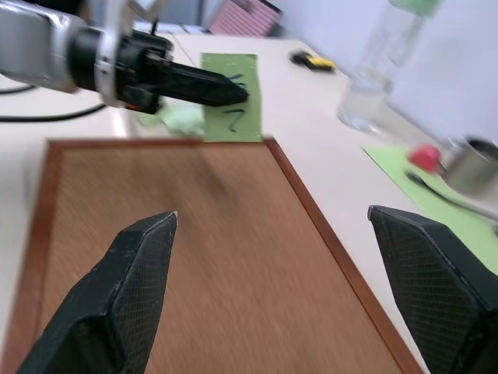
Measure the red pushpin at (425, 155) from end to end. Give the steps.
True size ≈ 4.0 cm
Edge pixels: (420, 167), (431, 145)
Size in pixels = √((431 − 420)² + (167 − 145)²) = 25 px
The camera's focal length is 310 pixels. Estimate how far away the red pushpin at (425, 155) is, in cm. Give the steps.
Depth = focal length × true size ÷ size in pixels = 310 × 4.0 ÷ 25 = 49.6 cm
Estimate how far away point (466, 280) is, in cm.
6.1
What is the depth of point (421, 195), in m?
0.452
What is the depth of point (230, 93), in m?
0.251
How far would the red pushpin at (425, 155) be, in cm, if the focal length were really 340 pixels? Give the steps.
Depth = focal length × true size ÷ size in pixels = 340 × 4.0 ÷ 25 = 54.4 cm
